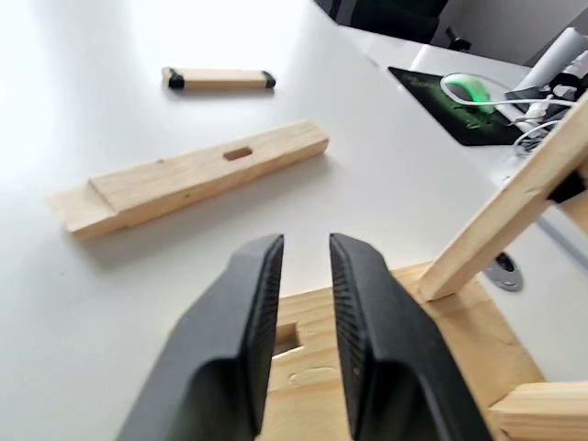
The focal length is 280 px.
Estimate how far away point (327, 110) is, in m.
0.387
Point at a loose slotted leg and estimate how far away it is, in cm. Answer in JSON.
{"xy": [185, 175], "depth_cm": 21.2}
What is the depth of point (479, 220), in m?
0.164
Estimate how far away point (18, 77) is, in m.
0.241
